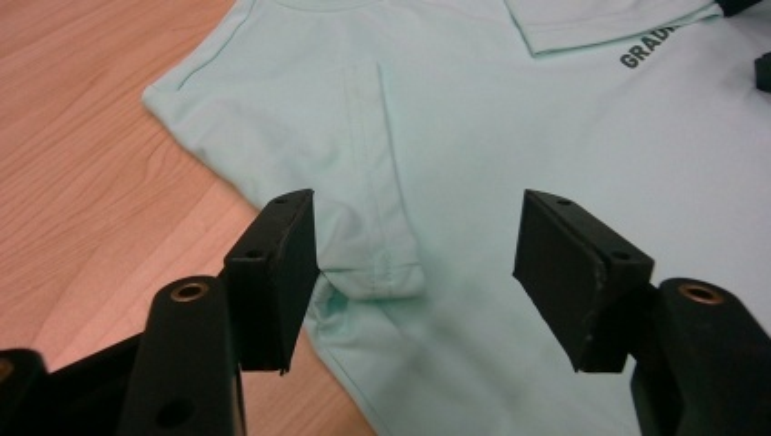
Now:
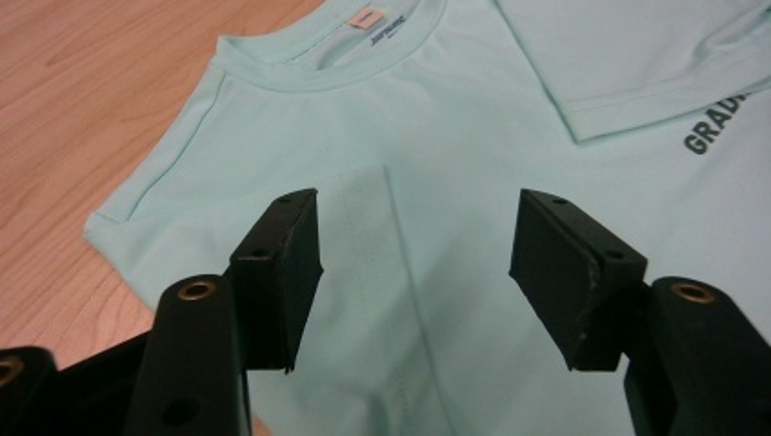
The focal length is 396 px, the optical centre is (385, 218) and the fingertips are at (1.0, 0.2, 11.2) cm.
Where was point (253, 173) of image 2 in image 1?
[275, 66]
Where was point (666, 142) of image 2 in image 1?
[605, 58]
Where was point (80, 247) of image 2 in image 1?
[138, 113]
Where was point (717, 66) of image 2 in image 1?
[654, 3]
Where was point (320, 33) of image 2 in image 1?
out of view
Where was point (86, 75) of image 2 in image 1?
out of view
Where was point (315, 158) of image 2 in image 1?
[324, 59]
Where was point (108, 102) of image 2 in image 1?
[163, 15]
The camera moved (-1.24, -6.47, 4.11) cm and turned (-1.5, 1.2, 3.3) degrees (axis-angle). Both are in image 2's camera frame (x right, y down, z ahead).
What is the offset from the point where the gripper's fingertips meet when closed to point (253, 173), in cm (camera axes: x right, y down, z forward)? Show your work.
In image 1: (275, 66)
Lens distortion: small
With the camera's turn undone = (275, 66) rotated by (1.5, -1.2, -3.3) degrees = (256, 60)
Parallax in y = 60 − 173 = -113 px
Pixels from centre = 60 − 218 = -158 px
Depth = (focal length × move down − pixels from centre × move ahead) ÷ parallax = (396 × (-6.47) − (-158) × 4.11) ÷ (-113) = (-2562.12 − (-649.38)) ÷ (-113) = -1912.74 ÷ (-113) = 16.9 cm
Right of the camera = (x − centre x) × depth ÷ focal length = (253 − 385) × 16.9 ÷ 396 = -5.6 cm
Down from the camera = (y − centre y) × depth ÷ focal length = (173 − 218) × 16.9 ÷ 396 = -1.9 cm
From the fingertips = (right, down, depth) − fingertips = (-5.6, -1.9, 16.9) − (1.0, 0.2, 11.2) = (-6.6, -2.1, 5.7) cm
Between the fingers? no
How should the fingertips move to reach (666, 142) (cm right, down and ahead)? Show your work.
In image 1: (605, 58)
Lens distortion: small
With the camera's turn undone = (605, 58) rotated by (1.5, -1.2, -3.3) degrees = (587, 35)
Parallax in y = 35 − 142 = -107 px
Pixels from centre = 35 − 218 = -183 px
Depth = (focal length × move down − pixels from centre × move ahead) ÷ parallax = (396 × (-6.47) − (-183) × 4.11) ÷ (-107) = (-2562.12 − (-752.13)) ÷ (-107) = -1809.99 ÷ (-107) = 16.9 cm
Right of the camera = (x − centre x) × depth ÷ focal length = (666 − 385) × 16.9 ÷ 396 = 12.0 cm
Down from the camera = (y − centre y) × depth ÷ focal length = (142 − 218) × 16.9 ÷ 396 = -3.2 cm
From the fingertips = (right, down, depth) − fingertips = (12.0, -3.2, 16.9) − (1.0, 0.2, 11.2) = (11.0, -3.4, 5.7) cm
Between the fingers? no
